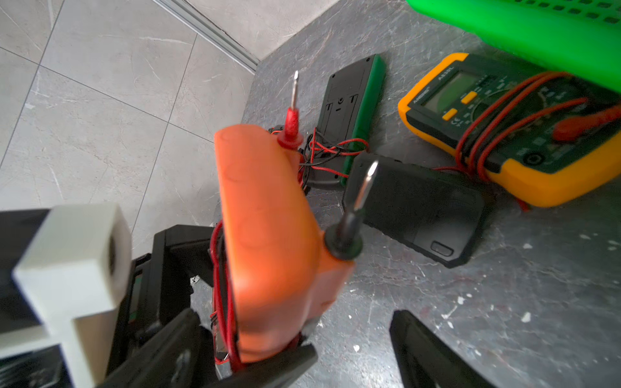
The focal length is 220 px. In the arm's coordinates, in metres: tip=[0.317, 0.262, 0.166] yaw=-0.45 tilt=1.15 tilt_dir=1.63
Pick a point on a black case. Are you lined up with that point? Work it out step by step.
Black case: pixel (420, 208)
Where the gripper would land if lowered straight down: (431, 315)
Gap right in the picture ≈ 0.025 m (as if seen from straight overhead; perspective puts the point's pixel left of the landing spot)
Gap up in the picture ≈ 0.073 m
Picture right, in the arm's axes = (cos(yaw), sin(yaw)) = (cos(-0.45), sin(-0.45)) = (0.900, -0.435)
Picture up, in the arm's axes = (-sin(yaw), cos(yaw)) = (0.435, 0.900)
Move = gap right * picture right + gap up * picture up = 0.025 * (0.900, -0.435) + 0.073 * (0.435, 0.900) = (0.054, 0.055) m
Goal = tip + move = (0.317, 0.262) + (0.054, 0.055) = (0.371, 0.317) m
Distance to move = sqrt(0.054^2 + 0.055^2) = 0.077 m
Lined up (within 0.02 m)? 0.077 >= 0.02, so no
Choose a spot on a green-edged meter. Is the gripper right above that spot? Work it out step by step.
Green-edged meter: pixel (353, 101)
Where the gripper would land if lowered straight down: (431, 315)
Gap right in the picture ≈ -0.025 m
Gap up in the picture ≈ 0.228 m
Picture right, in the arm's axes = (cos(yaw), sin(yaw)) = (cos(-0.45), sin(-0.45)) = (0.900, -0.435)
Picture up, in the arm's axes = (-sin(yaw), cos(yaw)) = (0.435, 0.900)
Move = gap right * picture right + gap up * picture up = -0.025 * (0.900, -0.435) + 0.228 * (0.435, 0.900) = (0.077, 0.216) m
Goal = tip + move = (0.317, 0.262) + (0.077, 0.216) = (0.394, 0.478) m
Distance to move = sqrt(0.077^2 + 0.216^2) = 0.229 m
Lined up (within 0.02 m)? 0.229 >= 0.02, so no
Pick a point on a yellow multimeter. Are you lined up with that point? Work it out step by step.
Yellow multimeter: pixel (504, 134)
Where the gripper would land if lowered straight down: (431, 315)
Gap right in the picture ≈ 0.086 m
Gap up in the picture ≈ 0.098 m
Picture right, in the arm's axes = (cos(yaw), sin(yaw)) = (cos(-0.45), sin(-0.45)) = (0.900, -0.435)
Picture up, in the arm's axes = (-sin(yaw), cos(yaw)) = (0.435, 0.900)
Move = gap right * picture right + gap up * picture up = 0.086 * (0.900, -0.435) + 0.098 * (0.435, 0.900) = (0.120, 0.051) m
Goal = tip + move = (0.317, 0.262) + (0.120, 0.051) = (0.437, 0.313) m
Distance to move = sqrt(0.120^2 + 0.051^2) = 0.130 m
Lined up (within 0.02 m)? 0.130 >= 0.02, so no
